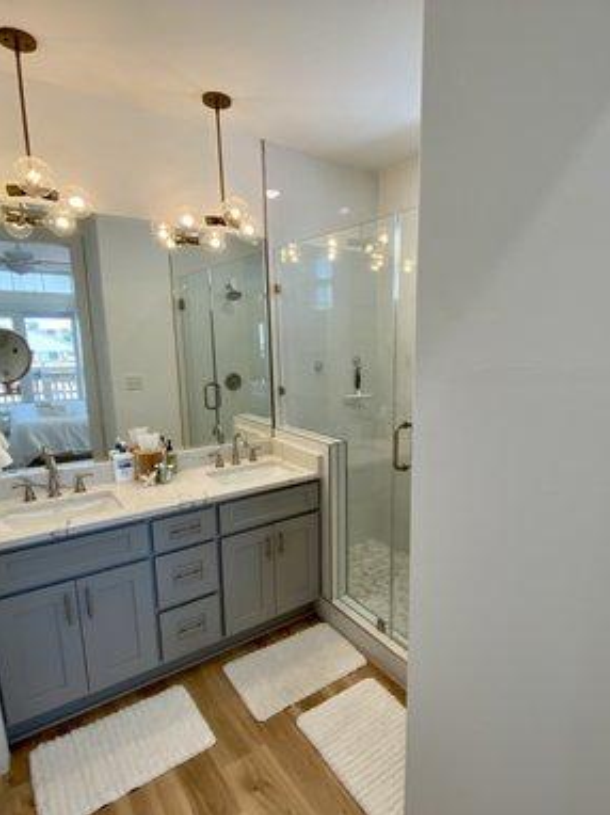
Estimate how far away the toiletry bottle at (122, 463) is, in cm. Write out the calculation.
Endpoints: (120, 440), (124, 482)
True size ≈ 20.8 cm
Apparent size = √((124 − 120)² + (482 − 440)²) = 42 px
Focal length ≈ 480 px
Distance = focal length × true size / apparent size = 480 × 20.8 / 42 = 237.7 cm
